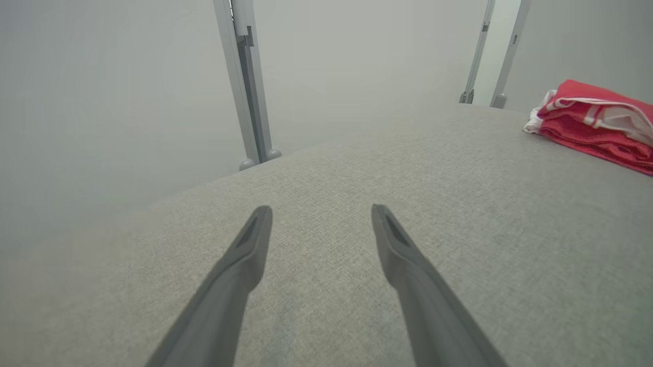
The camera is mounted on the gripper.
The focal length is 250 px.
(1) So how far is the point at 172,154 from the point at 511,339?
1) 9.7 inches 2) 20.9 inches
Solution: 2) 20.9 inches
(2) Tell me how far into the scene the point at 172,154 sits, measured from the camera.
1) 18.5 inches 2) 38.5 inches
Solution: 1) 18.5 inches
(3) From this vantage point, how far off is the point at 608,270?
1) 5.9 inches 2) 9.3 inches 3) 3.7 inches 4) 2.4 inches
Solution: 1) 5.9 inches
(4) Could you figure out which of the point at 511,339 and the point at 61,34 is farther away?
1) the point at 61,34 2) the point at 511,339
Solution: 1) the point at 61,34
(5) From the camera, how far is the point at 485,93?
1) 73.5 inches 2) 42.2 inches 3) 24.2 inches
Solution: 2) 42.2 inches
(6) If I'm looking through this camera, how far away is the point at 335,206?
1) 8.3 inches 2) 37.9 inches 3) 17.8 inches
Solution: 1) 8.3 inches
